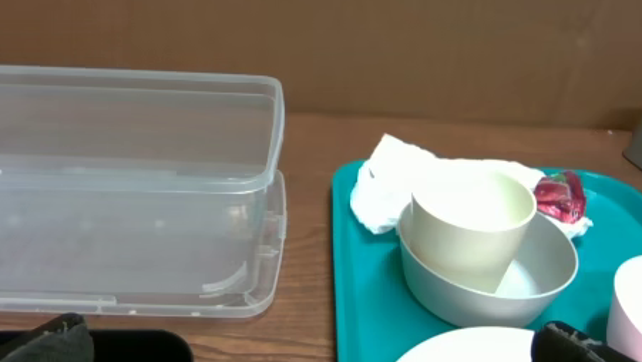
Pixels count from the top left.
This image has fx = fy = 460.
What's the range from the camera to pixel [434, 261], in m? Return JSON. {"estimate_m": 0.294}
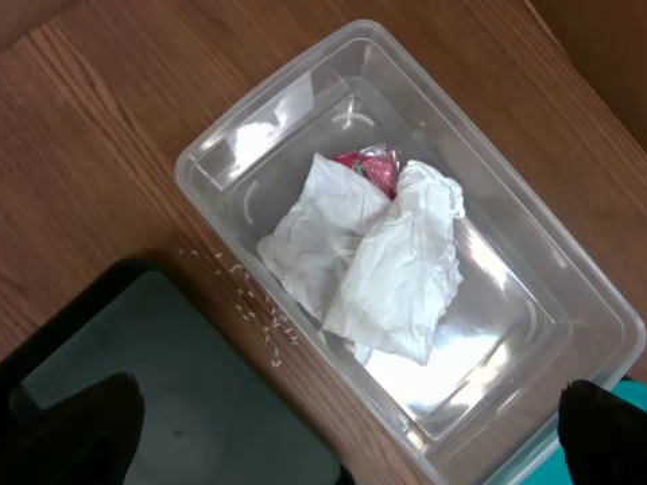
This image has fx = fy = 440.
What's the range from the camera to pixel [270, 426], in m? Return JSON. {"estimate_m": 0.382}
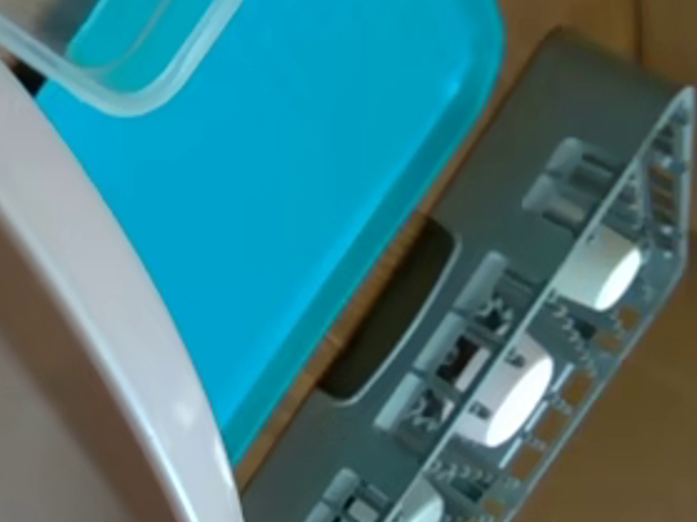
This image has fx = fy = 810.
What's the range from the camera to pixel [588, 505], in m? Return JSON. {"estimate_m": 1.191}
